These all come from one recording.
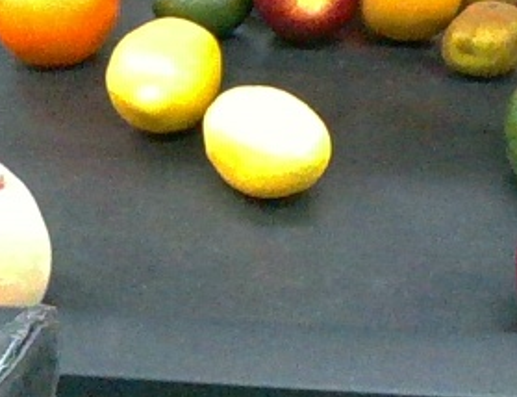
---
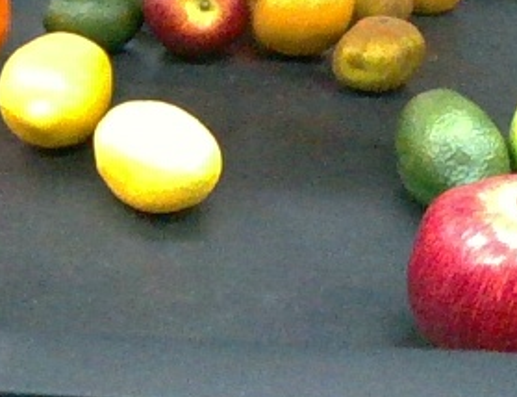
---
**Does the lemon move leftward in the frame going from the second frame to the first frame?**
No

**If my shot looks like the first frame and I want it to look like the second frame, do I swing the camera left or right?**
Right

